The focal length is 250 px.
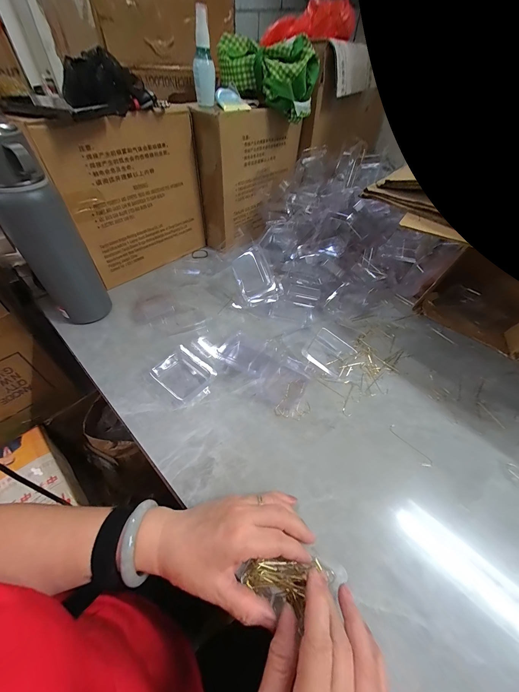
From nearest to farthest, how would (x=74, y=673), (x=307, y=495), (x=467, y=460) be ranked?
(x=74, y=673), (x=307, y=495), (x=467, y=460)

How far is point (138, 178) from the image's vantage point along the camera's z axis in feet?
1.551

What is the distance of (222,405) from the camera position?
0.372 m

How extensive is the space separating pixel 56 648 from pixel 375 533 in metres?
0.284

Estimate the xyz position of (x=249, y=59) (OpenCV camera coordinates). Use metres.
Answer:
(-0.020, -0.568, 0.499)

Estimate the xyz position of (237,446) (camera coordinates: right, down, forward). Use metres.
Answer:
(-0.029, 0.132, 0.333)

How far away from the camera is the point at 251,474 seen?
1.013 ft

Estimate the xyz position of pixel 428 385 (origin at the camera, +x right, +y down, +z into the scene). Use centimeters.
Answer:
(27.9, 6.5, 41.5)

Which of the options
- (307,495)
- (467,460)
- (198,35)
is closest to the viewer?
(307,495)

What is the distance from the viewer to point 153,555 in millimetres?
226

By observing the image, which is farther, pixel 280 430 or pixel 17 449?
pixel 17 449

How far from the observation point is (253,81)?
1.715 ft

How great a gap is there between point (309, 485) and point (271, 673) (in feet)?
0.492

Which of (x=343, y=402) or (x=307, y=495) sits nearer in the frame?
(x=307, y=495)

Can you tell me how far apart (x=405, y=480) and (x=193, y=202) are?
0.658 meters

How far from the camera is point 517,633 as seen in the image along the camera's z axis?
0.752 feet

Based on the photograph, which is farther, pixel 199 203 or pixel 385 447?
pixel 199 203

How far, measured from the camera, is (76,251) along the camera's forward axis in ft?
1.571

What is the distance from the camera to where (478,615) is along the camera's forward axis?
9.29 inches

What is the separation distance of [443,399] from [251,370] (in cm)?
30.8

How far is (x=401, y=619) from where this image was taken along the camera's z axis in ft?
0.764

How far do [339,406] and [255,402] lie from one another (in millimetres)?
127

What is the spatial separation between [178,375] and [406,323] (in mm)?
457
